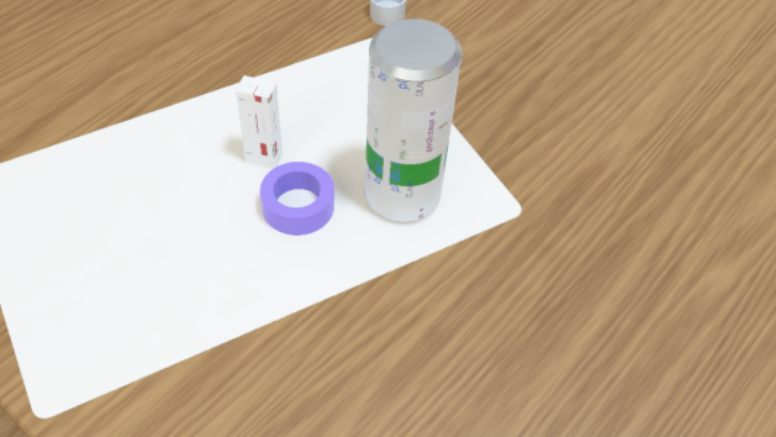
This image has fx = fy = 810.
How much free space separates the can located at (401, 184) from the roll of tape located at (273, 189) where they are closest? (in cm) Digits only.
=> 2.2
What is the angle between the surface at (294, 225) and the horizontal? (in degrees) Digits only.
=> 90
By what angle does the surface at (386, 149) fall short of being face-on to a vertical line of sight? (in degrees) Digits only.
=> 90
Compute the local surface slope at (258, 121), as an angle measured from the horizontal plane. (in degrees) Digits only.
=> 90
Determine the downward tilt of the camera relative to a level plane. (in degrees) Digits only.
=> 51
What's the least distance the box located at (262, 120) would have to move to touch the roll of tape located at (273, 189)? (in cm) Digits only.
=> 1.4
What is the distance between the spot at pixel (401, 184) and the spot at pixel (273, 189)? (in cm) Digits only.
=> 8.9
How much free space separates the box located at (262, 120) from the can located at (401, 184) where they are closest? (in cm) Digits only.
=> 6.7
